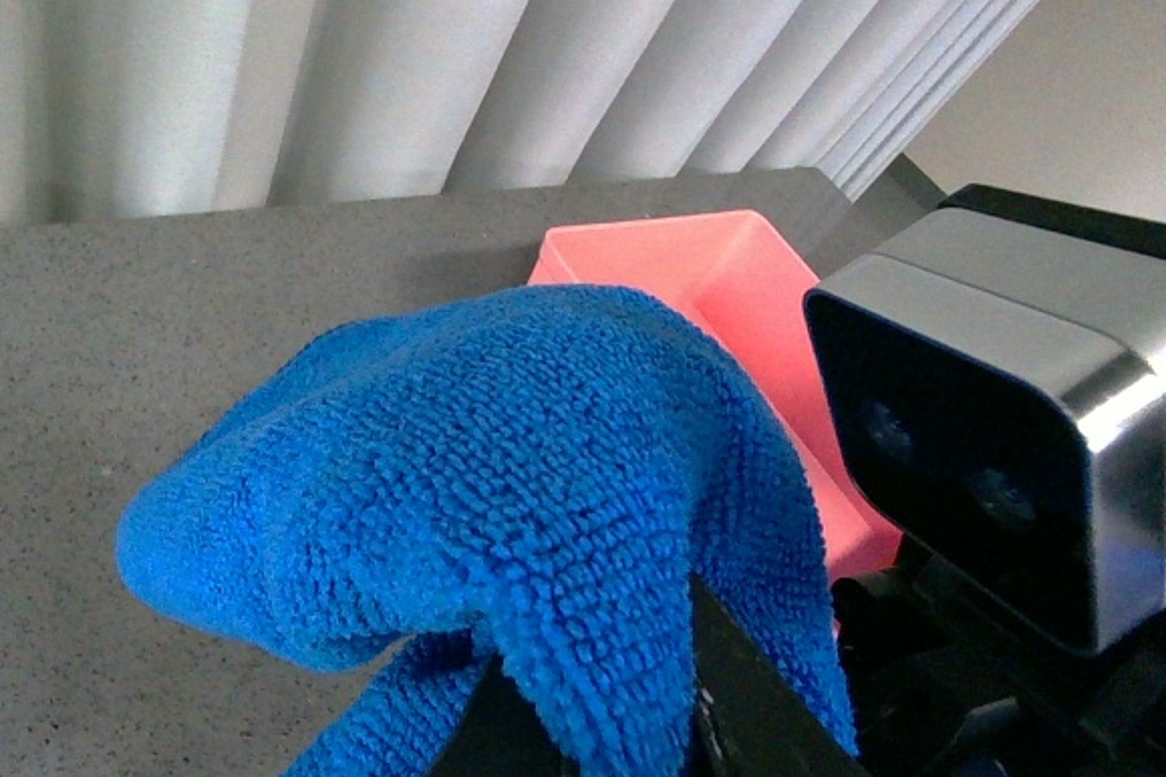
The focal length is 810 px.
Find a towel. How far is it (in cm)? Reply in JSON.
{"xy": [490, 465], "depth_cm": 7.7}
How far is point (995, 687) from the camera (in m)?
0.134
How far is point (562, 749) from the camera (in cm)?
6.4
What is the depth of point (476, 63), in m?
0.587
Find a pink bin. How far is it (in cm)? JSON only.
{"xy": [691, 272], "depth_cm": 69.9}
